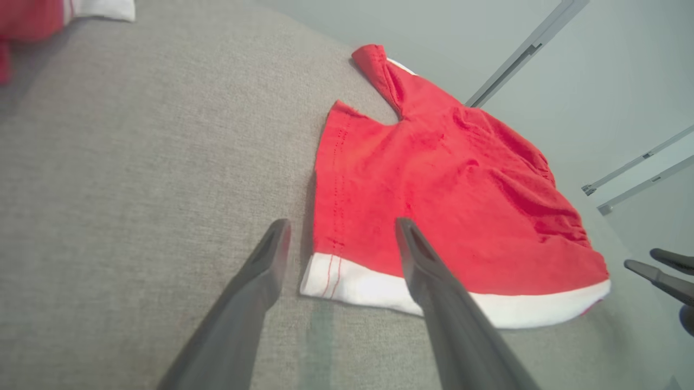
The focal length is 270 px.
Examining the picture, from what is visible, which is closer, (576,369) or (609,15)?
(576,369)

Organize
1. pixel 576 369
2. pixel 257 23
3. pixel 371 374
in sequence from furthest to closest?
pixel 257 23 > pixel 576 369 > pixel 371 374

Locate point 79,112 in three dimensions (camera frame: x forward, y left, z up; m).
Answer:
(0.127, 0.133, 0.038)

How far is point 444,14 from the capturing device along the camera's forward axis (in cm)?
61.0

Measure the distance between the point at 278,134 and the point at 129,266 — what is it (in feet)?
0.36

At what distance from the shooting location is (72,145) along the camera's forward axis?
0.12 meters

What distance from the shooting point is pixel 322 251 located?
13.8cm

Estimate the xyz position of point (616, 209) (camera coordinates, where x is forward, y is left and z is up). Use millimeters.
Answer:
(1238, -1311, -99)

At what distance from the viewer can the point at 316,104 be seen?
0.22 meters

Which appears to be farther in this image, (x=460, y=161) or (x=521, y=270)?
(x=460, y=161)

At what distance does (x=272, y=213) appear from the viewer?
5.81 inches

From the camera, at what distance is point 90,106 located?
13.1 cm

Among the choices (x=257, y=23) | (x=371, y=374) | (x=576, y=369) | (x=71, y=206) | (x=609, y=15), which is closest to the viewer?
(x=71, y=206)

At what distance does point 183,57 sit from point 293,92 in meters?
0.08

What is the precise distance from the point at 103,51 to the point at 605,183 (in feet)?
5.92

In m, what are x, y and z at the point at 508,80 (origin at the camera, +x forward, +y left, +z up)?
(0.783, -0.484, 0.323)

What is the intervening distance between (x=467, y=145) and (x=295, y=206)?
0.756 feet

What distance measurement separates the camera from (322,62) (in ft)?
0.92

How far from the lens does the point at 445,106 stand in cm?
32.8

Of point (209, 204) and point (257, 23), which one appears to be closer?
point (209, 204)

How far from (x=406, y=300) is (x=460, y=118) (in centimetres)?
24.8

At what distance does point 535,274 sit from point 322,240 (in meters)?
0.19

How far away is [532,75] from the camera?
0.77 meters
